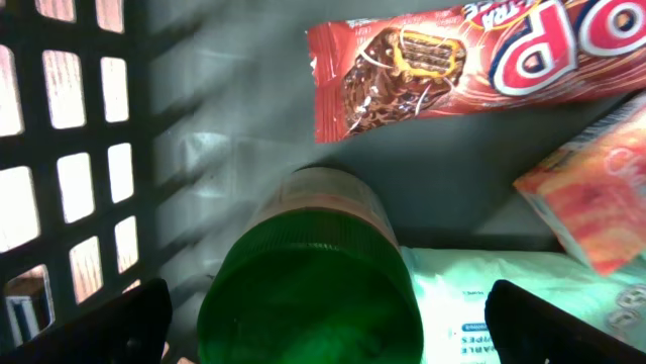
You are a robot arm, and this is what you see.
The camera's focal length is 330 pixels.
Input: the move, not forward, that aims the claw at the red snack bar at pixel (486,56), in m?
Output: The end effector points straight at the red snack bar at pixel (486,56) after shifting 0.065 m to the right and 0.060 m up.
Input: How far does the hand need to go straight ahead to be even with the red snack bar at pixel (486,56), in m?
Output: The along-axis distance from the fingertips to the red snack bar at pixel (486,56) works out to 0.069 m.
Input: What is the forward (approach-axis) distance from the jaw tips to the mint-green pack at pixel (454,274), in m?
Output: The remaining forward travel before the fingers are even with the mint-green pack at pixel (454,274) is 0.052 m.
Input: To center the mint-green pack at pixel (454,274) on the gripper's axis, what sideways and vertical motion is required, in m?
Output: To center the mint-green pack at pixel (454,274) on the tool axis, the gripper moves 0.063 m to the right and 0.037 m down.
